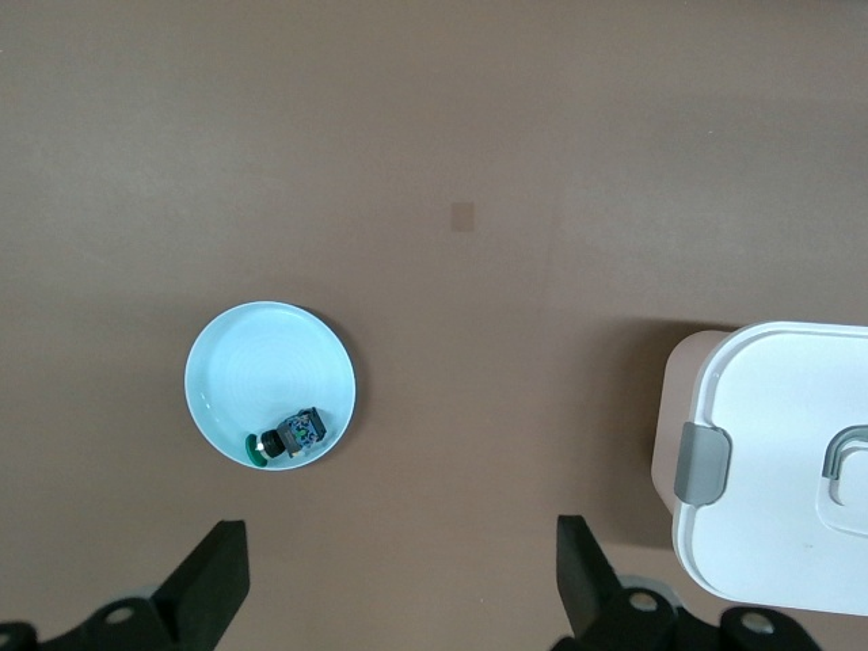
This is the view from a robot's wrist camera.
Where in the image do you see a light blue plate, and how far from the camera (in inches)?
(258,361), 22.6 inches
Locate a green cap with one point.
(286,436)
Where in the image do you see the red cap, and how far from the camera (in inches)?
This photo doesn't show any red cap.
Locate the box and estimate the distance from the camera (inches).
(773,461), 16.3 inches
